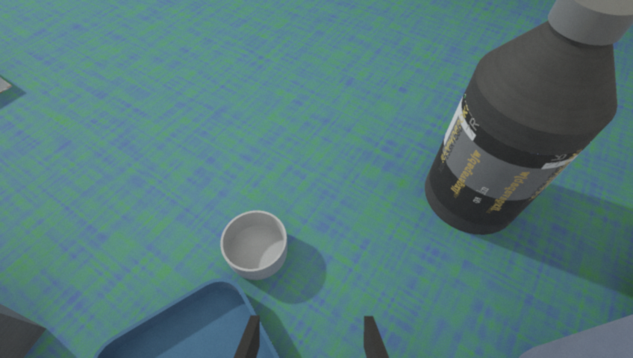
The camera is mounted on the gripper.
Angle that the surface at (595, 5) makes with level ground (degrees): 0°
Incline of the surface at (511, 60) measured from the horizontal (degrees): 55°
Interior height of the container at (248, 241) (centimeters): 1.7 cm
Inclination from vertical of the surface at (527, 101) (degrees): 35°
